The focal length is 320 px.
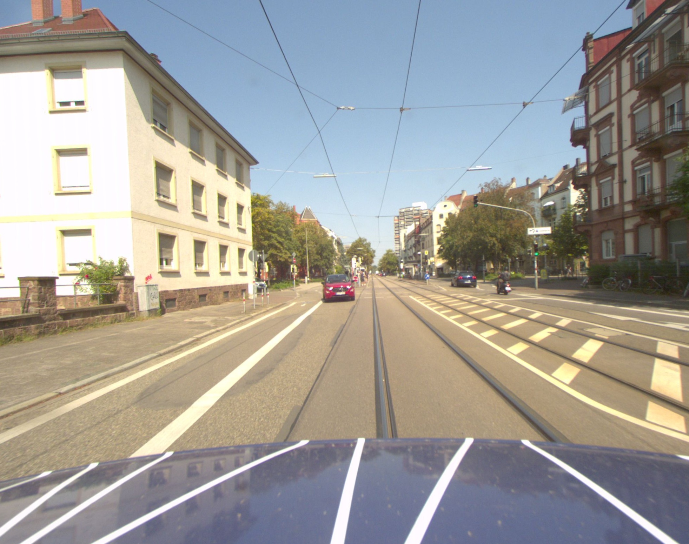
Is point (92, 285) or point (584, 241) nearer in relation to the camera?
point (92, 285)

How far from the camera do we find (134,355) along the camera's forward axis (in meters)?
7.57

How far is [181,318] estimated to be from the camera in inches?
530

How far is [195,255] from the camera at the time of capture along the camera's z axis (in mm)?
16906

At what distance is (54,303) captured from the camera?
9445mm

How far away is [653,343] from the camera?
643 centimetres

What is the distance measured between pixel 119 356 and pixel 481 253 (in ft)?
137

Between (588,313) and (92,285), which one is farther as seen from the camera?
(92,285)

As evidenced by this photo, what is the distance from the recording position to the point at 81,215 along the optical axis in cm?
1241

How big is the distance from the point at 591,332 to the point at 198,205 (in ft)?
58.1

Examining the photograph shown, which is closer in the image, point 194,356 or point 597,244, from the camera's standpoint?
point 194,356

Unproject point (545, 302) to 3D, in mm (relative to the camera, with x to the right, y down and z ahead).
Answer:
(9861, 1510, 15077)

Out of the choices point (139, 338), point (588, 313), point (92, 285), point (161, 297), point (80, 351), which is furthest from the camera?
point (161, 297)

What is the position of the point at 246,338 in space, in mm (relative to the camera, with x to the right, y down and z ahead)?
(-2636, 1846, 8865)

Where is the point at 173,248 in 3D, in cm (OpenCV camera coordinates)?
(-771, -106, 1496)

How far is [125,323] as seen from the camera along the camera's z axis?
38.5 feet

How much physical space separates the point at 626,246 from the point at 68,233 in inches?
1195

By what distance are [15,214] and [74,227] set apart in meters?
2.31

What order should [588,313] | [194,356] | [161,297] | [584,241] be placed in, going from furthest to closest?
[584,241]
[161,297]
[588,313]
[194,356]

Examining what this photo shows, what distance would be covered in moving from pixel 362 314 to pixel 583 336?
7959 mm

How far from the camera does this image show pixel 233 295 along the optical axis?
807 inches

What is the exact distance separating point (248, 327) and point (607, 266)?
82.0 feet

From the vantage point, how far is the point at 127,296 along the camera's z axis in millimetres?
12036
